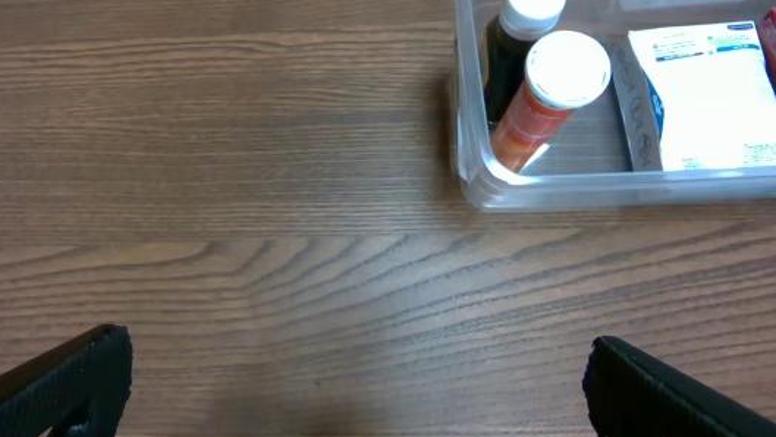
Prompt: Tell me which way, left or right, the TCP should go for the orange bottle. Use a full sentence.
Response: Relative to the gripper, the orange bottle is on the right.

Prompt: In gripper-forward terms, how far away is the orange bottle from the tips? Roughly is fine. Use a full sentence.
Response: To be level with the orange bottle, the gripper must still advance 0.13 m.

